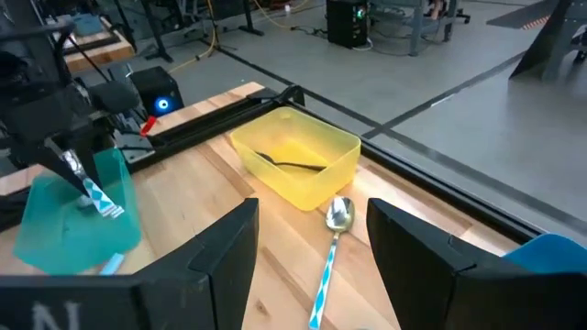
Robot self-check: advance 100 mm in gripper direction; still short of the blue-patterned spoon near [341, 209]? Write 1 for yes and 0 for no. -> 1
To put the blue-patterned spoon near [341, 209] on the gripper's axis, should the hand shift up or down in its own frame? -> down
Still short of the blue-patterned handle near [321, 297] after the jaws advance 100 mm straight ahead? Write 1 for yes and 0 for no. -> 1
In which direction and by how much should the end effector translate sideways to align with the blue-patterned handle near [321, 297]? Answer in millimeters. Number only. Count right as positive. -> 20
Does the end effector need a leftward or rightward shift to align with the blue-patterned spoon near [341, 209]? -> right
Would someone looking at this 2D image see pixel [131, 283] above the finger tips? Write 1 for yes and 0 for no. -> 0
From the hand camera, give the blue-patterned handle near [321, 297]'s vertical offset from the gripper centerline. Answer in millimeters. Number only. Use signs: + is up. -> -187
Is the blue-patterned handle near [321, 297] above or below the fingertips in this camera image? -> below
